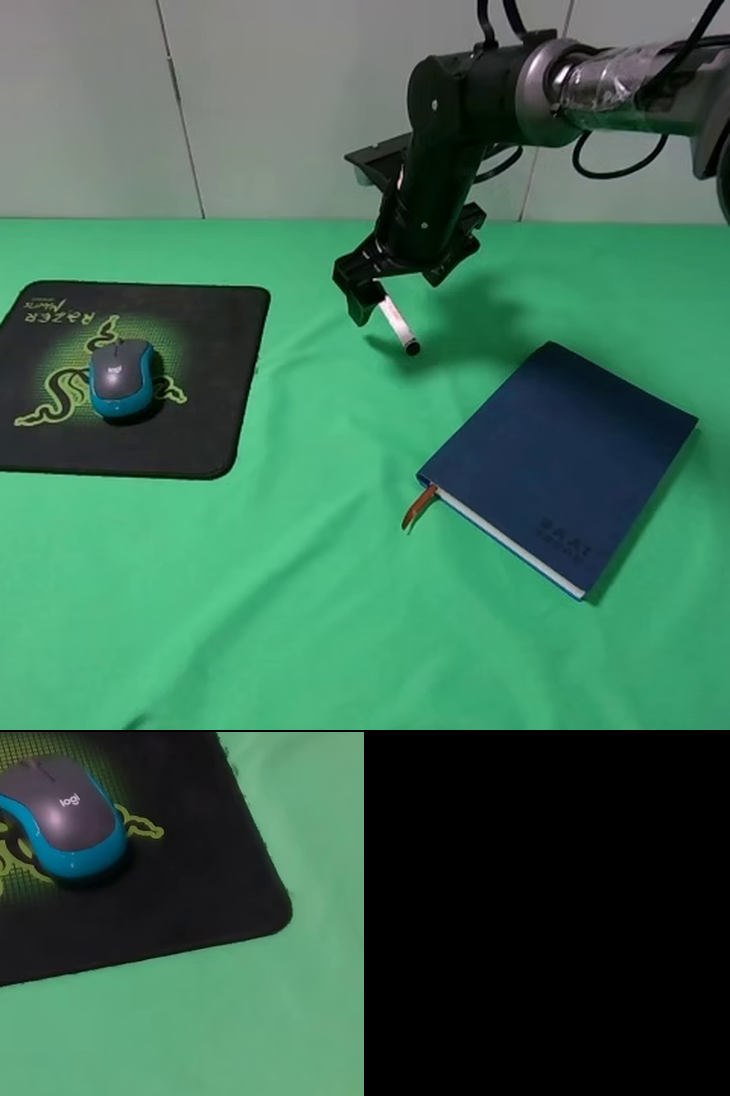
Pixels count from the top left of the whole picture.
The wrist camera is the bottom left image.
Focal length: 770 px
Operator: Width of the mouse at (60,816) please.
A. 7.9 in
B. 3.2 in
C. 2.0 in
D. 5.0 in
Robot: C. 2.0 in
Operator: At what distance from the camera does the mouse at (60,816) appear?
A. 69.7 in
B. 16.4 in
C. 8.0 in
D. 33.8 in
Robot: B. 16.4 in
